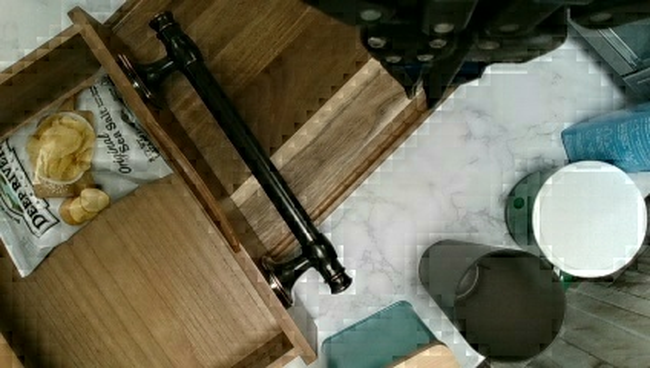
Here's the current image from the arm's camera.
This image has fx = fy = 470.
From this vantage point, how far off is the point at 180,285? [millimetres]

494 mm

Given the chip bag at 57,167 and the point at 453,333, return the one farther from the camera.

the point at 453,333

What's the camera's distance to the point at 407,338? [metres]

0.412 m

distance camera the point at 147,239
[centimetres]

49.3 cm

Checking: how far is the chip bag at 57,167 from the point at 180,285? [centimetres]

16.4 cm

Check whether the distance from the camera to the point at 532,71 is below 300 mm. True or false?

false

